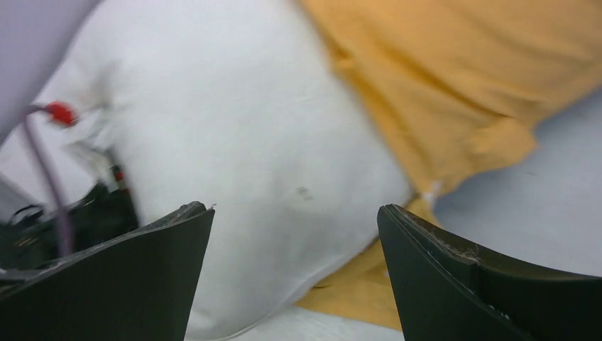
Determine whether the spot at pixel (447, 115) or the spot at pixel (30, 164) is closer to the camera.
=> the spot at pixel (447, 115)
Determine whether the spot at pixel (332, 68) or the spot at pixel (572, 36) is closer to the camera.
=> the spot at pixel (332, 68)
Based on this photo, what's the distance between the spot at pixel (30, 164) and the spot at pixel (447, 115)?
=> 65.3 centimetres
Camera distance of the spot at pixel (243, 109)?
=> 18.7 centimetres
